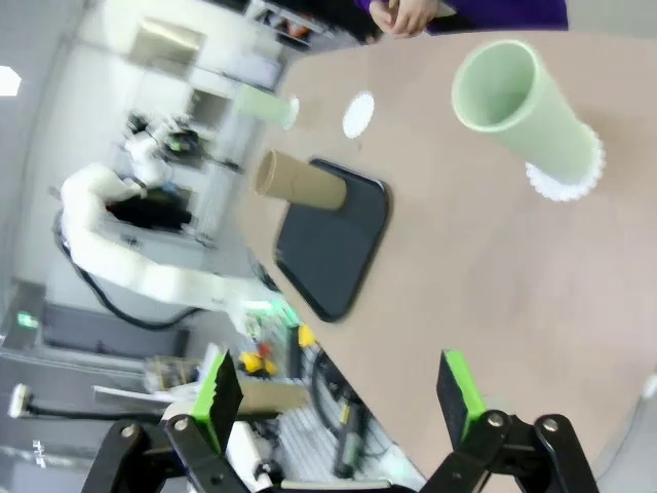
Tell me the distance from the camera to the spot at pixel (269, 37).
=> 3.98 meters
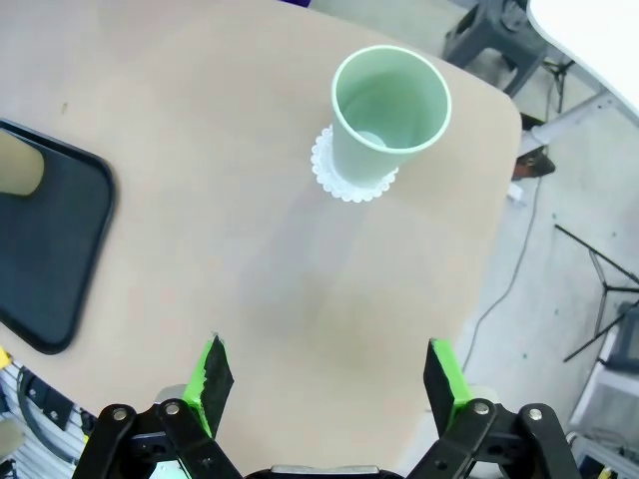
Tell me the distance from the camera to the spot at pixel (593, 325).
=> 1.29 meters
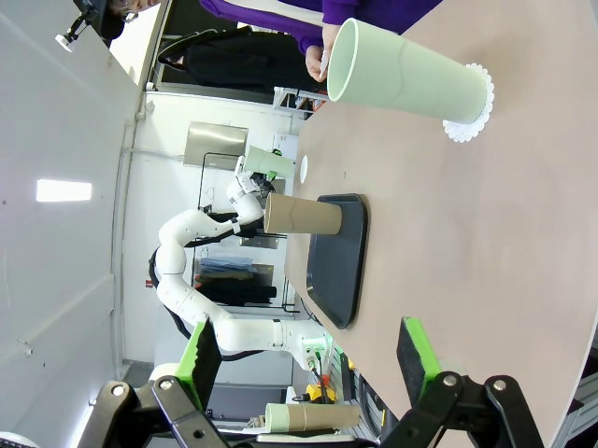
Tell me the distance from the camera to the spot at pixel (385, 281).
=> 0.51 meters
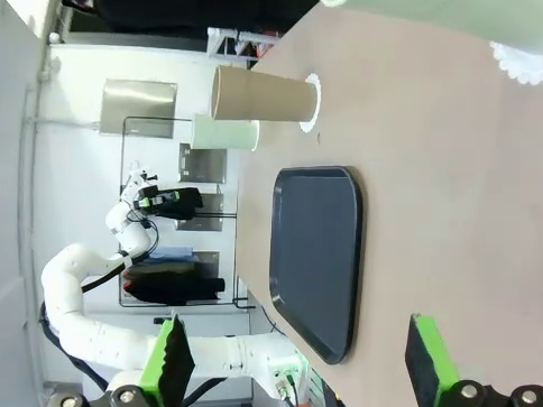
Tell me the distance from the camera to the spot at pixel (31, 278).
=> 3.83 meters
